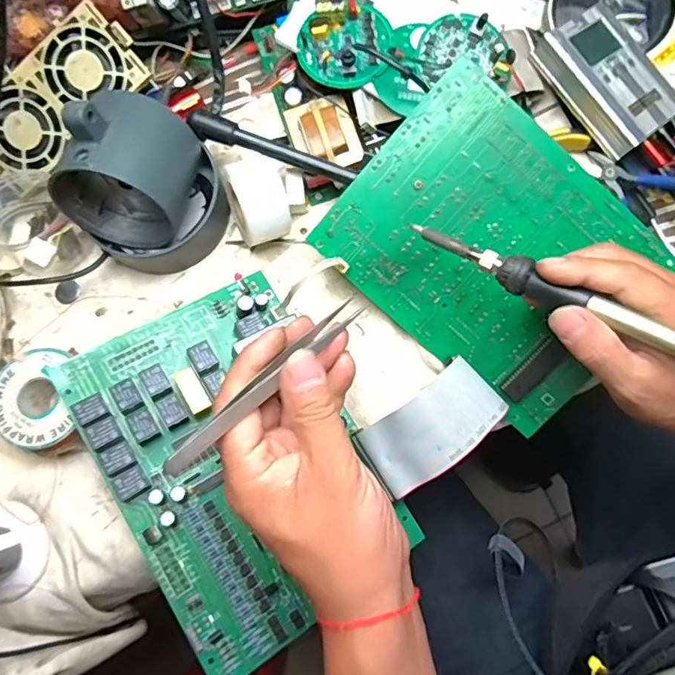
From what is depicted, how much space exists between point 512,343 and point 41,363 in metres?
0.329

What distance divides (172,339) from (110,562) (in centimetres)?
15.7

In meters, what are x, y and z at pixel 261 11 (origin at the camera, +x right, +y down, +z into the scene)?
(-0.061, -0.261, 0.420)

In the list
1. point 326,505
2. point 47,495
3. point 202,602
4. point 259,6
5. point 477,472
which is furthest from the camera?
point 477,472

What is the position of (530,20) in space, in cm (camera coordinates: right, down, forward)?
(16.2, -26.5, 43.4)

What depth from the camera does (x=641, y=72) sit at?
38.0 cm

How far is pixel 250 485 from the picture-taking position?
0.246 meters

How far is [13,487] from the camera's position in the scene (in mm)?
371

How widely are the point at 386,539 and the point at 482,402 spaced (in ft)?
0.448

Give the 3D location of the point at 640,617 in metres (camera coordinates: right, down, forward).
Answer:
(0.220, 0.204, 0.375)

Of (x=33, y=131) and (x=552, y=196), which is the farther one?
(x=33, y=131)

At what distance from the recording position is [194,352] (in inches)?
13.98

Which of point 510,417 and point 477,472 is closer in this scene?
point 510,417

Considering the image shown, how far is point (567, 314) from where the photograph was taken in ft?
0.940

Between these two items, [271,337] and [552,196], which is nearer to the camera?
[271,337]

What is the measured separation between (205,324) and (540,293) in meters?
0.227

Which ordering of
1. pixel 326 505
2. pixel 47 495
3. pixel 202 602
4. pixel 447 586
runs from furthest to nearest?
pixel 447 586
pixel 47 495
pixel 202 602
pixel 326 505

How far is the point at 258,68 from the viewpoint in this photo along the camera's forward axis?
17.75 inches

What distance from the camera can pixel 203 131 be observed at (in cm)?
37.8

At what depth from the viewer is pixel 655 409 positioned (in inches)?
11.71

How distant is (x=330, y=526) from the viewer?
23.4cm

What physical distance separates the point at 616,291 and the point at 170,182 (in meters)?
0.284

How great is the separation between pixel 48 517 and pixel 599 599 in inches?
15.85
